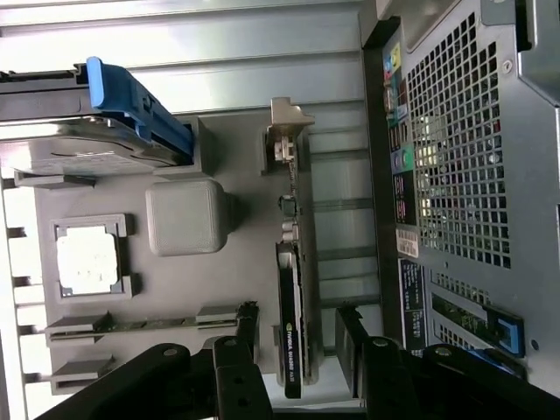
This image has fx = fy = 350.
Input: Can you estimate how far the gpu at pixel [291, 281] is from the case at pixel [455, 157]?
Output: 10.9 centimetres
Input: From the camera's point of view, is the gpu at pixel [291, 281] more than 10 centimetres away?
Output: Yes
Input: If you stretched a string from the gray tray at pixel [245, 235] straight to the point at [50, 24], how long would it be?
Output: 23.0 centimetres
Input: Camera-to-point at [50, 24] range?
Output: 27.2 centimetres
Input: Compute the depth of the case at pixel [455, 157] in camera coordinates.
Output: 17.2 centimetres
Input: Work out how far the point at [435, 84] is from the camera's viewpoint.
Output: 18.5 centimetres
